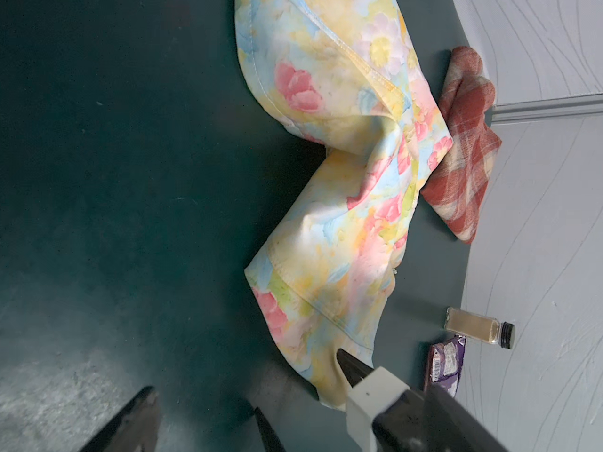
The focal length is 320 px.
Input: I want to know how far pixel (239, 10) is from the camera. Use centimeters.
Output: About 20 cm.
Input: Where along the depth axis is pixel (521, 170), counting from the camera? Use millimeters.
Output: About 681 mm.
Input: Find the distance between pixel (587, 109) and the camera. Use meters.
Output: About 0.63 m.
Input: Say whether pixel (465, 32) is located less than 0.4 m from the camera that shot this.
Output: No.
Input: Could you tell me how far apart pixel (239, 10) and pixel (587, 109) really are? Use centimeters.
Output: About 74 cm.
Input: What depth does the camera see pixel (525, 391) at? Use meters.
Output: About 0.61 m.
